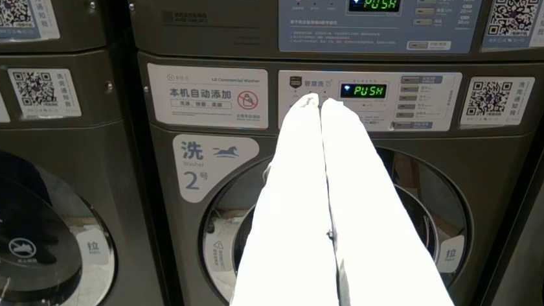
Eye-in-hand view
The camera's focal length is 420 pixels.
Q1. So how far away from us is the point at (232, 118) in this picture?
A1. around 69.0cm

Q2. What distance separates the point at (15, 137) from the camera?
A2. around 73.5cm

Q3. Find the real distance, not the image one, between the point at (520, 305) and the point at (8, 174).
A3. around 106.9cm

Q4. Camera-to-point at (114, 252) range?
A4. around 90.9cm

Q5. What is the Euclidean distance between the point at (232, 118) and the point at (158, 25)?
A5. around 17.8cm

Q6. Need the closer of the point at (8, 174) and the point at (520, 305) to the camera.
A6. the point at (8, 174)

